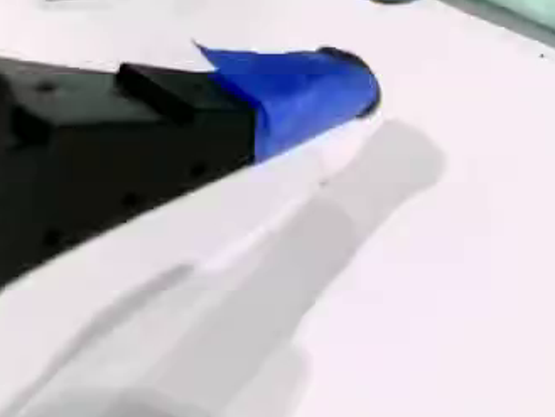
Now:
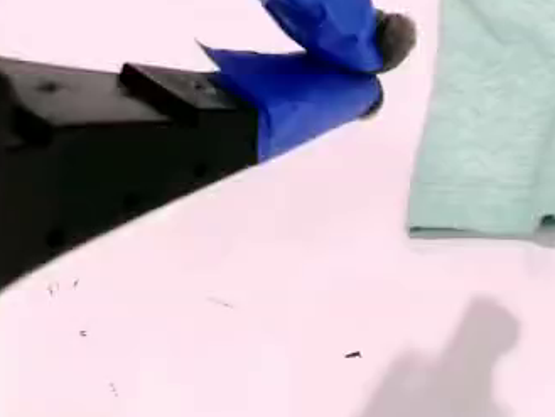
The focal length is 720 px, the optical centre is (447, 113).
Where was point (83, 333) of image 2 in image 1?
out of view
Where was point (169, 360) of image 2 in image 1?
out of view
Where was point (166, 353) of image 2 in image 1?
out of view
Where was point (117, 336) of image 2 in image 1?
out of view
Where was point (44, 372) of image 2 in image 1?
out of view
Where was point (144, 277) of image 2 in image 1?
out of view
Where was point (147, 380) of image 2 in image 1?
out of view
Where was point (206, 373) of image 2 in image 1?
out of view
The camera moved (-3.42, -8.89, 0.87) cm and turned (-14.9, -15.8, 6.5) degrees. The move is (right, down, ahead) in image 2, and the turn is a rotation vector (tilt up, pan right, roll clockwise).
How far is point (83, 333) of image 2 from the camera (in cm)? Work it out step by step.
Match in image 1: out of view, so can't triangulate
Depth by eye: about 28.2 cm
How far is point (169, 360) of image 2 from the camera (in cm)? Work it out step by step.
Match in image 1: out of view, so can't triangulate
Depth by eye: about 24.9 cm
